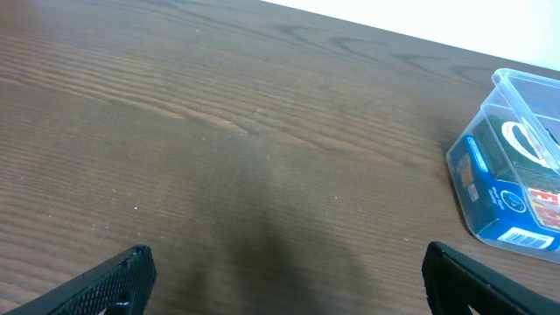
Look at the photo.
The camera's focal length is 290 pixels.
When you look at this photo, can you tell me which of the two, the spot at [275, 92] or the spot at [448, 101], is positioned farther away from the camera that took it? The spot at [448, 101]
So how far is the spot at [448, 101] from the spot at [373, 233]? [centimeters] 26.0 cm
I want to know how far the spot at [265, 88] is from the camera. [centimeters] 33.2 cm
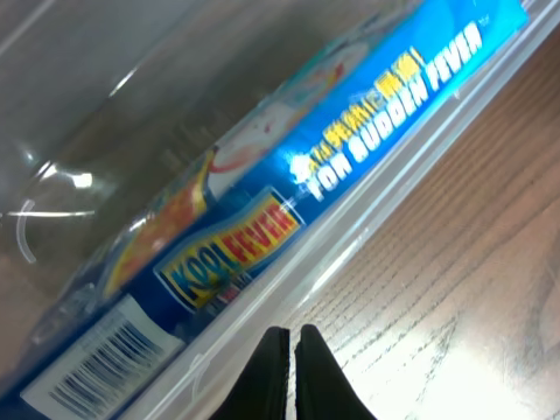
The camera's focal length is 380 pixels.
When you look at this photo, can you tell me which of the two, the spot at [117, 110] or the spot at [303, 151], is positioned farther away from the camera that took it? The spot at [117, 110]
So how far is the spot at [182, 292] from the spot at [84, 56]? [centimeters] 16.4 cm
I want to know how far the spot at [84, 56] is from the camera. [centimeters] 19.4 cm
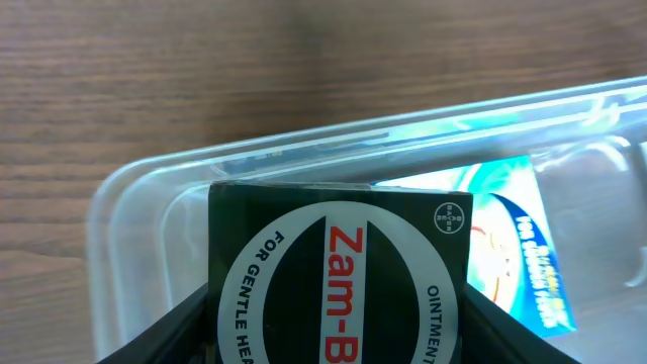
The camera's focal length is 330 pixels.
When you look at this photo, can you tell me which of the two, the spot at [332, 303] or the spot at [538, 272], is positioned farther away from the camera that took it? The spot at [538, 272]
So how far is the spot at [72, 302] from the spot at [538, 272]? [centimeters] 25.9 cm
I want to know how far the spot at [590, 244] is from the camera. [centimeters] 22.3 cm
